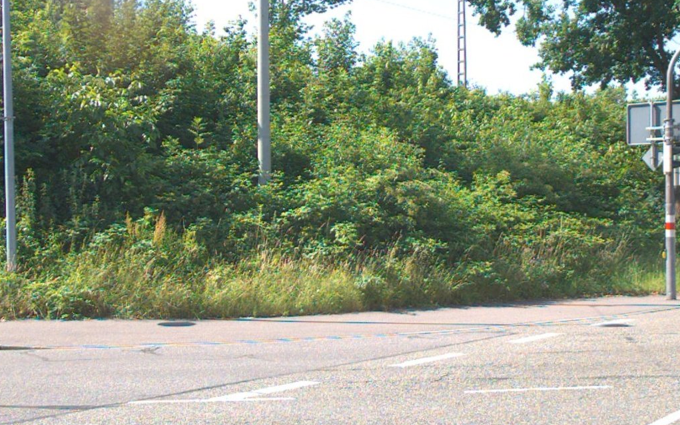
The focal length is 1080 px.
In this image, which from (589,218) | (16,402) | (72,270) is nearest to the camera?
(16,402)

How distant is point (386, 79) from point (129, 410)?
2745cm

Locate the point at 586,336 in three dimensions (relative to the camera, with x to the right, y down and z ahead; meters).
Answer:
(3.40, 1.64, 14.94)

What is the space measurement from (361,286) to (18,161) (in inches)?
279

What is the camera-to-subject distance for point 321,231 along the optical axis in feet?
68.2

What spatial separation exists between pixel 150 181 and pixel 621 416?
13.8 m

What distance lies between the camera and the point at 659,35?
40317 mm

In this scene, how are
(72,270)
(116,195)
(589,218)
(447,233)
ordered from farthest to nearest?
(589,218) → (447,233) → (116,195) → (72,270)

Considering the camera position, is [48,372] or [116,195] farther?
[116,195]

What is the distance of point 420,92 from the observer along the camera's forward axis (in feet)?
113

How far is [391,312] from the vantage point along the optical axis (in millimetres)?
19285

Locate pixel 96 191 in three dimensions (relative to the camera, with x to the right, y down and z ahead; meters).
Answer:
(-4.63, -0.38, 20.36)

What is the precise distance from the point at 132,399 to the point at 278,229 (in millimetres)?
10970

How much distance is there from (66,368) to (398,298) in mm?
8711

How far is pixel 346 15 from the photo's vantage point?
35577mm

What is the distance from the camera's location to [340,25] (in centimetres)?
3534

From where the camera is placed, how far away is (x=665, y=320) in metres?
17.5

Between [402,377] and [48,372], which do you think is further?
[48,372]

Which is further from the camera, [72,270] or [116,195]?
[116,195]

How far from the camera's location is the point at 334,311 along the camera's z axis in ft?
62.7

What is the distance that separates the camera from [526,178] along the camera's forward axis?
28.5 m

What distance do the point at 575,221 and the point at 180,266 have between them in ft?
37.4

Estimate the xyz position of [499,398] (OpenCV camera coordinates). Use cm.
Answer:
(141, 156, 954)
